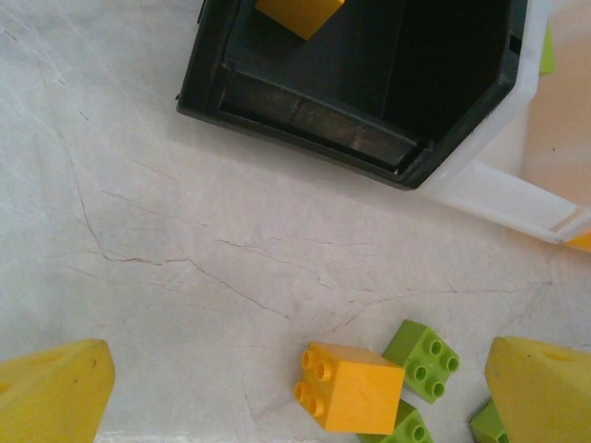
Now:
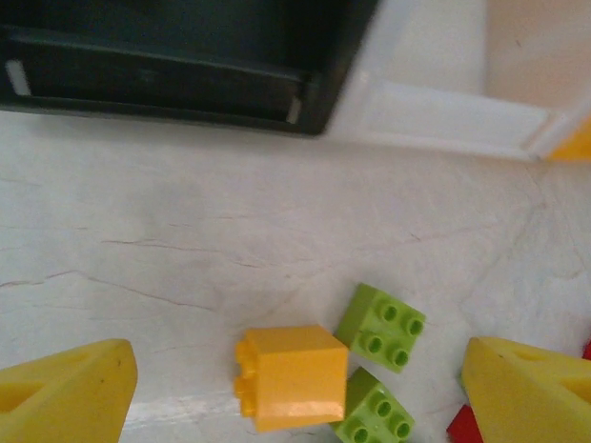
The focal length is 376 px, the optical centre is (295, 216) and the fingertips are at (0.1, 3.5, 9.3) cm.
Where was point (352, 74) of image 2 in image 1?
[458, 149]
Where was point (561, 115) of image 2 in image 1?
[586, 212]
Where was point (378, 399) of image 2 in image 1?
[415, 424]
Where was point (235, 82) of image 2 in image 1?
[370, 135]
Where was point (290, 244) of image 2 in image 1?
[358, 274]
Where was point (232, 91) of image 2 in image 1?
[364, 142]
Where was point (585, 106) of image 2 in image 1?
out of view
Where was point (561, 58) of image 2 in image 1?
[590, 168]
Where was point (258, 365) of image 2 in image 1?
[335, 370]
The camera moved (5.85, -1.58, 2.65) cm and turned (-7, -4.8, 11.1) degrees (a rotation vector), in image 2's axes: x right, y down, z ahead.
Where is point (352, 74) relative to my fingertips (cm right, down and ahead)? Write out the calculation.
In image 1: (458, 149)
Lens distortion: small
With the camera's turn undone = (458, 149) rotated by (7, 4.8, -11.1) degrees = (481, 61)
Disparity in x = 481 - 352 = 129 px
Pixels from centre = 481 - 295 = 186 px
Depth = (focal length * move right - pixels from centre * move ahead) / disparity = (376 * 5.85 - 186 * 2.65) / 129 = (2199.6 - 492.9) / 129 = 1706.7 / 129 = 13.2 cm
Right of the camera = (x - centre x) * depth / focal length = (352 - 295) * 13.2 / 376 = 2.0 cm
Down from the camera = (y - centre y) * depth / focal length = (74 - 216) * 13.2 / 376 = -5.0 cm
From the fingertips = (right, down, depth) - fingertips = (2.0, -5.0, 13.2) - (0.1, 3.5, 9.3) = (1.9, -8.5, 3.9) cm
Is that point where the fingertips would close? no
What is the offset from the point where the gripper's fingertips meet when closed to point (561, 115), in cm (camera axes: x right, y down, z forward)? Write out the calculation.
In image 1: (586, 212)
Lens distortion: small
With the camera's turn undone = (586, 212) rotated by (7, 4.8, -11.1) degrees = (635, 99)
Disparity in x = 635 - 561 = 74 px
Pixels from centre = 635 - 295 = 340 px
Depth = (focal length * move right - pixels from centre * move ahead) / disparity = (376 * 5.85 - 340 * 2.65) / 74 = (2199.6 - 901) / 74 = 1298.6 / 74 = 17.5 cm
Right of the camera: about 12.6 cm
Down from the camera: about -4.8 cm
From the fingertips = (right, down, depth) - fingertips = (12.6, -4.8, 17.5) - (0.1, 3.5, 9.3) = (12.5, -8.3, 8.2) cm
Is that point where the fingertips would close? no
